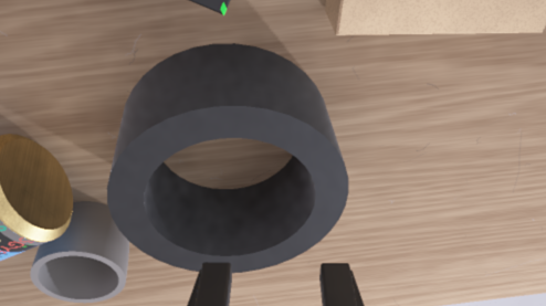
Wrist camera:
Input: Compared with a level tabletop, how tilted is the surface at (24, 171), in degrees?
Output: 90 deg
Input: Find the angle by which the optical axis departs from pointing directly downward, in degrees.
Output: 41 deg
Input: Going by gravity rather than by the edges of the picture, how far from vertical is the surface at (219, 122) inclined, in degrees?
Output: 90 deg
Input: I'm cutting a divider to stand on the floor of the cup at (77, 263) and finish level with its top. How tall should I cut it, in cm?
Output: 3 centimetres
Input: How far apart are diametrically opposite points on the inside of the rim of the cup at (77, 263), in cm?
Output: 4 centimetres
